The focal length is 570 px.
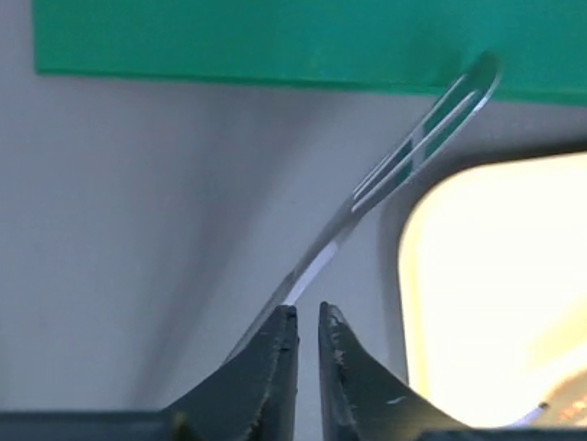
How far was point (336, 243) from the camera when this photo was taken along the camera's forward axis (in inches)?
8.73

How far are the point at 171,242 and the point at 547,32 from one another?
0.158 m

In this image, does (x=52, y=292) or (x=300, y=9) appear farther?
(x=52, y=292)

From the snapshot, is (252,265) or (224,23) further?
(252,265)

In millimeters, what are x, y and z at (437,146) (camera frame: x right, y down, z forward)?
(54, -28, 214)

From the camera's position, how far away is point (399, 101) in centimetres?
21.2

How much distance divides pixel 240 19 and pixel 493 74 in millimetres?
92

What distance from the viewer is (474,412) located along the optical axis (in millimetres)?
231

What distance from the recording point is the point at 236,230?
0.222 m

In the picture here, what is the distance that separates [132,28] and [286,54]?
5.3 centimetres

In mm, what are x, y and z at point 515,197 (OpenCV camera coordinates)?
(85, -9, 215)

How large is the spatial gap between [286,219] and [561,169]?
0.348 feet

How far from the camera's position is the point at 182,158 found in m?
0.218

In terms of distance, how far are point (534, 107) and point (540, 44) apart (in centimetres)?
2.3

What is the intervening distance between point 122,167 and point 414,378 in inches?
5.65

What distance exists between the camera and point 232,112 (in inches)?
8.43

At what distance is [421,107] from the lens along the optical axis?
21.2cm

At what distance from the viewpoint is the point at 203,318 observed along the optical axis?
22.8 cm

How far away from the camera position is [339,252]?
0.222 meters

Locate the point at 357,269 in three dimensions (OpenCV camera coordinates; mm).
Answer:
(26, 20, 223)

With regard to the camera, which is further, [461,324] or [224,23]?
[461,324]
